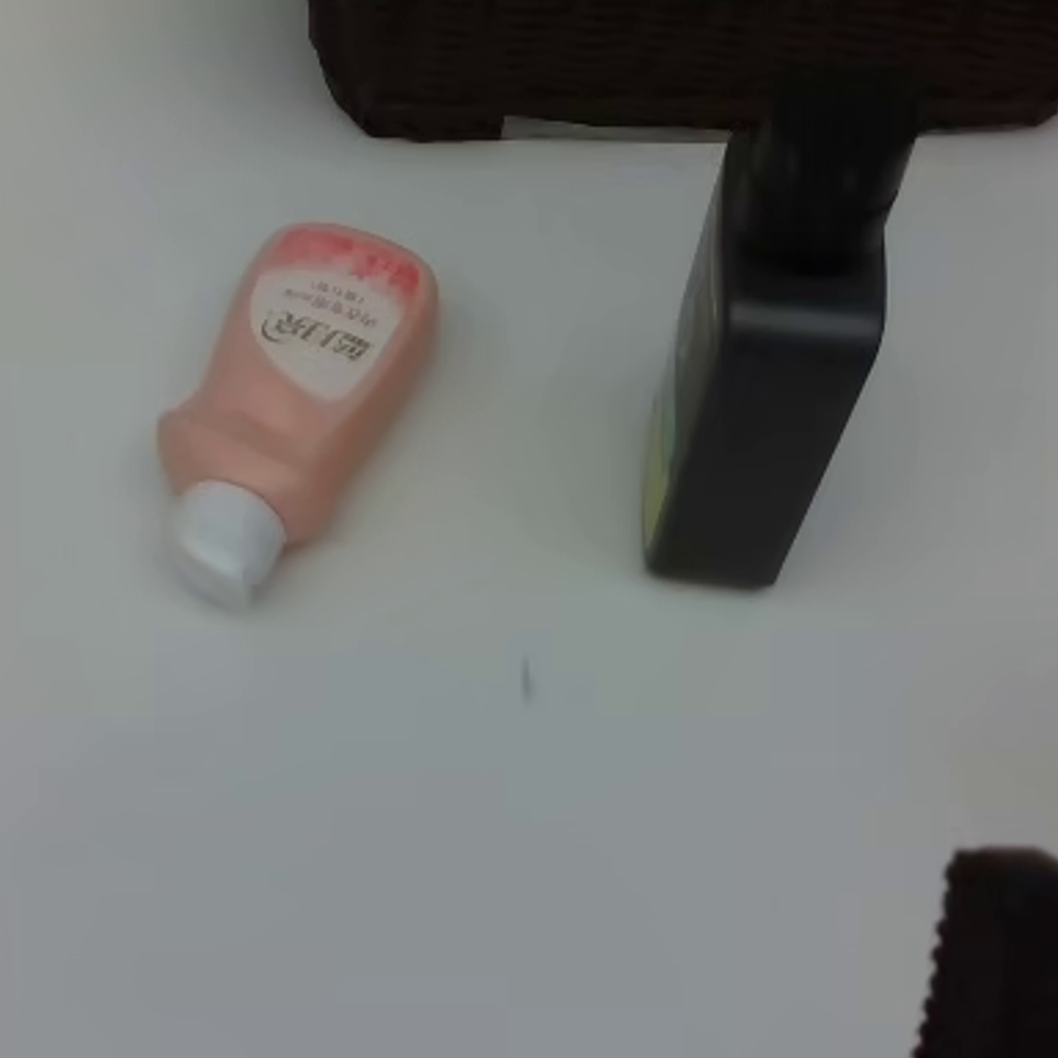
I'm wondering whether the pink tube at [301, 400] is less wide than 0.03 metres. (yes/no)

No.

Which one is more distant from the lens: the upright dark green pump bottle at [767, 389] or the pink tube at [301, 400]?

The pink tube.

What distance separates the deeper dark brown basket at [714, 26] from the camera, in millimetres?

487 millimetres.

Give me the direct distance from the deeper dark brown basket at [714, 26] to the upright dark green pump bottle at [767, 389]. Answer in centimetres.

17.2 centimetres.

